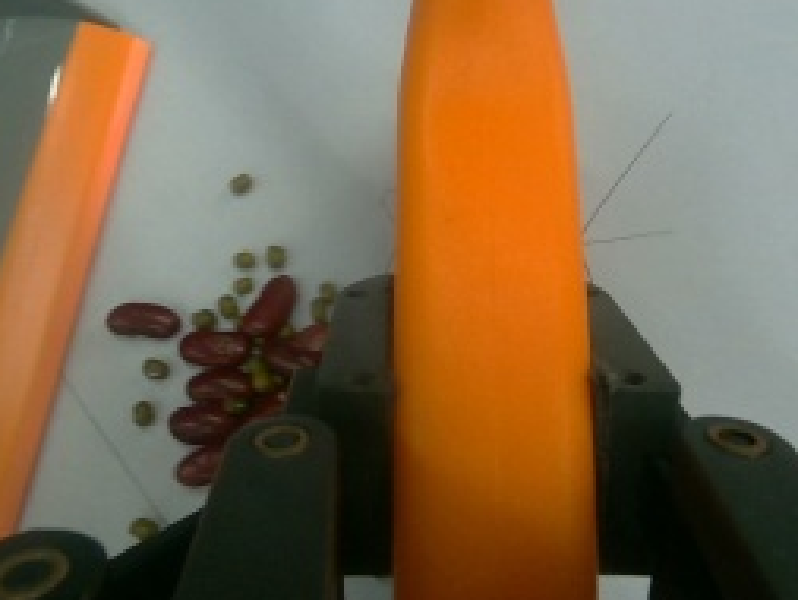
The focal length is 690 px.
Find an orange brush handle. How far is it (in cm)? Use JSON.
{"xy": [493, 462], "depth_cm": 7.5}
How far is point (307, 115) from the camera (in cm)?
16.8
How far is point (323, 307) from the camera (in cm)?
15.2
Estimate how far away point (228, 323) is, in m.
0.152
